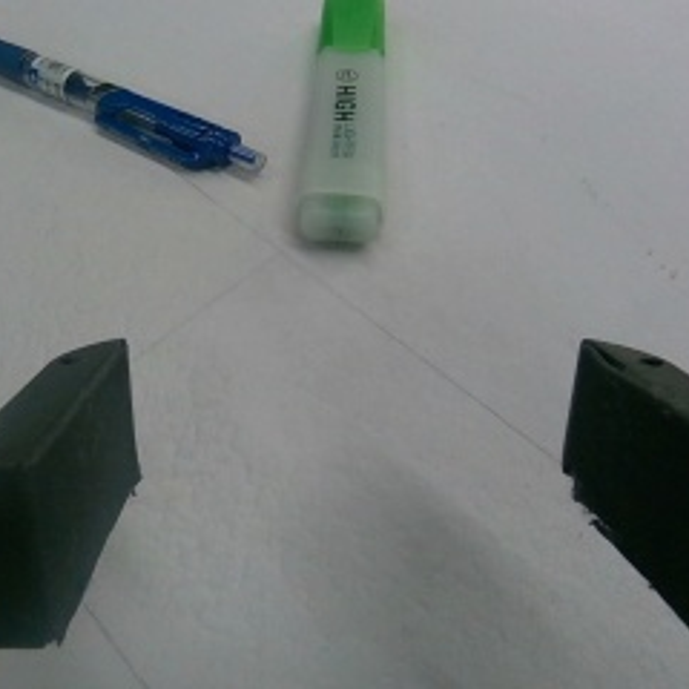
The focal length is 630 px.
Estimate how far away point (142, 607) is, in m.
0.124
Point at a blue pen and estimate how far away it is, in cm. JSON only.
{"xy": [179, 136], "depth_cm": 19.3}
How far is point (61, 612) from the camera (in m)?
0.072
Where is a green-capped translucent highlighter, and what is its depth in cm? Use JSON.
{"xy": [340, 208], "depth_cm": 16.7}
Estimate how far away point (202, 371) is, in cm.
15.4
